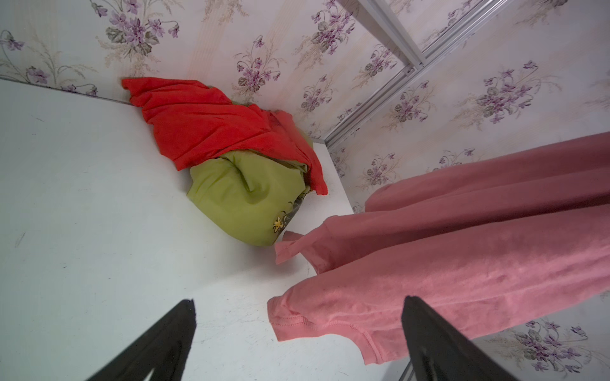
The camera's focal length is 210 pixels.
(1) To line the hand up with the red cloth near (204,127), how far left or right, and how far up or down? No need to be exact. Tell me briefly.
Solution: Adjust 17 centimeters left and 0 centimeters up.
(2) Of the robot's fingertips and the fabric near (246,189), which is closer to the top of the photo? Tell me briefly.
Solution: The fabric near (246,189) is closer to the top edge than the robot's fingertips.
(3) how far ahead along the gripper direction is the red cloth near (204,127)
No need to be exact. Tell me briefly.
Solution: 34 centimeters more.
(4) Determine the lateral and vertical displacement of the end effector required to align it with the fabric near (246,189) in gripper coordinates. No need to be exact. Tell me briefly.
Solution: Shift 9 centimeters left and 9 centimeters down.
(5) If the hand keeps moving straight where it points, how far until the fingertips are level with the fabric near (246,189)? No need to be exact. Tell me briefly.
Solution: Around 28 centimeters to go.
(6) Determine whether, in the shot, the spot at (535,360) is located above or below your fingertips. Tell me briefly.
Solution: The spot at (535,360) appears below the fingertips in the shot.
